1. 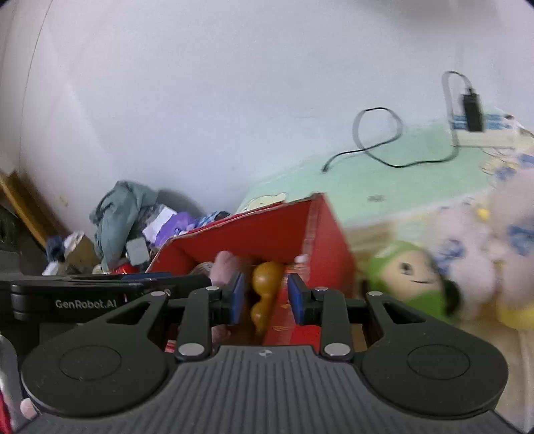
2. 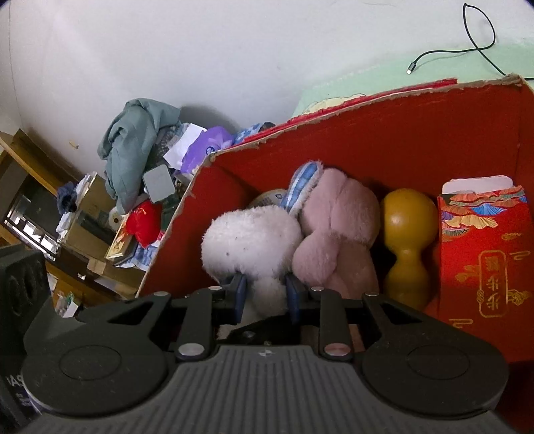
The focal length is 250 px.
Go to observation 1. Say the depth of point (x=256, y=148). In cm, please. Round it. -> It's about 69 centimetres away.
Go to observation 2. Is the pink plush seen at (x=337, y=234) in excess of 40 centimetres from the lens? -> No.
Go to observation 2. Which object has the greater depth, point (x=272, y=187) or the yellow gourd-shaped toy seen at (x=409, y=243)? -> Point (x=272, y=187), by depth.
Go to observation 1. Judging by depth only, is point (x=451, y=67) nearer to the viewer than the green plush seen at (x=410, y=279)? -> No.
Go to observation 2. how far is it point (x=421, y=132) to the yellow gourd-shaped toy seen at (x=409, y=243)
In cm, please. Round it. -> About 8 centimetres, straight-line.
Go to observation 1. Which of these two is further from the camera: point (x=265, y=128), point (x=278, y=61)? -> Point (x=265, y=128) is the farther one.
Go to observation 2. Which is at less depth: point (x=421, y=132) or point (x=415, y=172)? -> Point (x=421, y=132), by the look of it.
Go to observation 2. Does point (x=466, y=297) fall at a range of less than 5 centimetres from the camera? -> No.
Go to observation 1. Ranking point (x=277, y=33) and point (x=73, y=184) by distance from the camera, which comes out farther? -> That would be point (x=73, y=184).
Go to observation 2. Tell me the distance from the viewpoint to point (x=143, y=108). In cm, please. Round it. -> Close to 57 centimetres.
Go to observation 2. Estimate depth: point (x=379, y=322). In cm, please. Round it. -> Roughly 7 centimetres.
